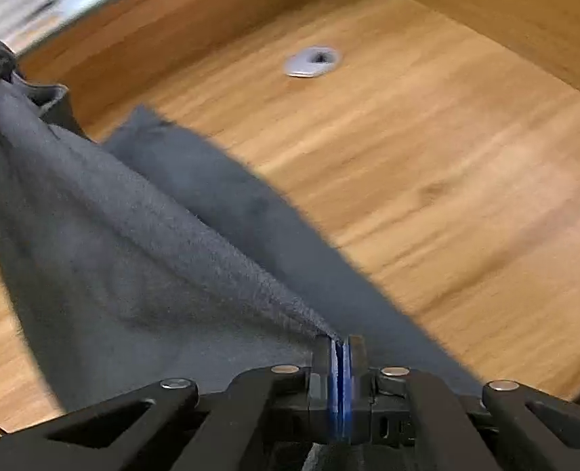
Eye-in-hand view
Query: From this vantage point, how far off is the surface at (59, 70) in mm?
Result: 604
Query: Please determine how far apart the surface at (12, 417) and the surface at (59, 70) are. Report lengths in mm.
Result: 446
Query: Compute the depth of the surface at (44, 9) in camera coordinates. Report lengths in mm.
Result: 568
